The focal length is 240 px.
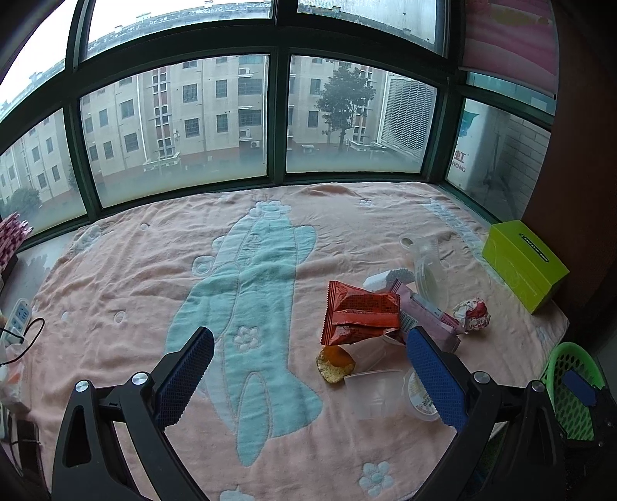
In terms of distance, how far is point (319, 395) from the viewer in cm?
24.2

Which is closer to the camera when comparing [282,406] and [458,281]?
[282,406]

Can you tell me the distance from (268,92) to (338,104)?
21.7 cm

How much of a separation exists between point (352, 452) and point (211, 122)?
746mm

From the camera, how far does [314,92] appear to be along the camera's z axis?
0.550m

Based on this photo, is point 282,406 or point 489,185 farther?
point 489,185

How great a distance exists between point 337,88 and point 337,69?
0.063 metres

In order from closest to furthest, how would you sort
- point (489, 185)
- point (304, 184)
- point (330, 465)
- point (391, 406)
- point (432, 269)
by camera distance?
point (330, 465) → point (391, 406) → point (432, 269) → point (304, 184) → point (489, 185)

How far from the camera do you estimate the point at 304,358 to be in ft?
0.915

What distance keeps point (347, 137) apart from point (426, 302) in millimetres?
598

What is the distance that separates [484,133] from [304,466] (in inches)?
49.35

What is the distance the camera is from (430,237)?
500mm

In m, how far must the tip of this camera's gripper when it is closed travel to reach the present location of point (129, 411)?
0.101

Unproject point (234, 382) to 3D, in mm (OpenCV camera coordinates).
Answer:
(-87, 143, 248)

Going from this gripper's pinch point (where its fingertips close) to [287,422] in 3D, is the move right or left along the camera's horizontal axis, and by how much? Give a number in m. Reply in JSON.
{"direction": "left", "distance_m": 0.022}

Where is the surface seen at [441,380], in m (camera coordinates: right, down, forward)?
(0.052, 0.045, 0.073)

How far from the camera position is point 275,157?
62.8 centimetres

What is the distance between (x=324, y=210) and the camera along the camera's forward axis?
569mm

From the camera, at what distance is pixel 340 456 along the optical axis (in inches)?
7.26

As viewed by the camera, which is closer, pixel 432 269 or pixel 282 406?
pixel 282 406

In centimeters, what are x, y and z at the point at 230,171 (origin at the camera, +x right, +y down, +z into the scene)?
(-23.2, -27.0, 64.3)

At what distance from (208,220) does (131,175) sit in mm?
336

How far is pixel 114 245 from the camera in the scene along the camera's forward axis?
16.48 inches

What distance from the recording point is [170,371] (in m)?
0.071

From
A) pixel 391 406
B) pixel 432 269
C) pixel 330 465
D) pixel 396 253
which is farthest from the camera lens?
pixel 396 253

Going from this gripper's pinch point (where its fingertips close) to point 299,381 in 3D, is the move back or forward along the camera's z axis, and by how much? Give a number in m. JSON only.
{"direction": "forward", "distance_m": 0.125}

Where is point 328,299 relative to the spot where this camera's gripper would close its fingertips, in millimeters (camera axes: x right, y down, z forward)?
(25, 10, 153)
